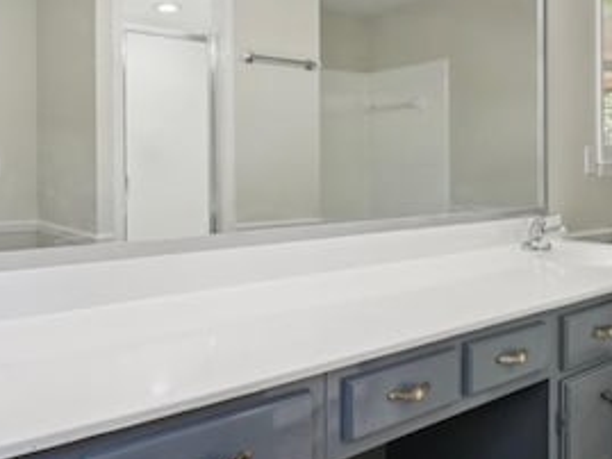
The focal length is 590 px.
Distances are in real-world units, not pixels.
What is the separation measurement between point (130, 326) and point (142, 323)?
3cm

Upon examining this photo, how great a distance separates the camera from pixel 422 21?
208 centimetres

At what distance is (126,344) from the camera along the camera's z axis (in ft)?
3.59

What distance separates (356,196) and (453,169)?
1.79 feet

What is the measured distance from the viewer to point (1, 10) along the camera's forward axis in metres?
1.11

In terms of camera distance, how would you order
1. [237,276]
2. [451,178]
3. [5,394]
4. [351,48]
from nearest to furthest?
[5,394]
[237,276]
[351,48]
[451,178]

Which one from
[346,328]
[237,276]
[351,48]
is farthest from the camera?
[351,48]

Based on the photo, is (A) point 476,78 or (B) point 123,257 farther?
(A) point 476,78

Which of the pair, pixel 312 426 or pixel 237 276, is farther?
pixel 237 276

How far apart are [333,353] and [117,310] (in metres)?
0.49

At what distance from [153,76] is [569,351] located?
1.27 meters

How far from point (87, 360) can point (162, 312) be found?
0.31m

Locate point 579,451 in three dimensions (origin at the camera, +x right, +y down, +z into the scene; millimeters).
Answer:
(684, 563, 1712)

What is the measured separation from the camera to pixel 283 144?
168cm

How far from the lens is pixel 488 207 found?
2371mm

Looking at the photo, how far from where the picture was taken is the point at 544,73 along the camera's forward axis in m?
2.55

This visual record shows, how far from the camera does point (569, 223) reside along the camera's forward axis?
2724 mm

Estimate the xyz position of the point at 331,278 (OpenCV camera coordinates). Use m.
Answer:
(0.05, 0.13, 1.71)

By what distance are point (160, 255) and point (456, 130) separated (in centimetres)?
130

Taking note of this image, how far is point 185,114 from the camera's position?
4.78 feet

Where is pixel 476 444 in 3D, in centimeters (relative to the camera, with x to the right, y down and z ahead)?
(46, 59, 181)

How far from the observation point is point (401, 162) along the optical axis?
2.01 meters

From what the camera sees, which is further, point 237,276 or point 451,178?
point 451,178
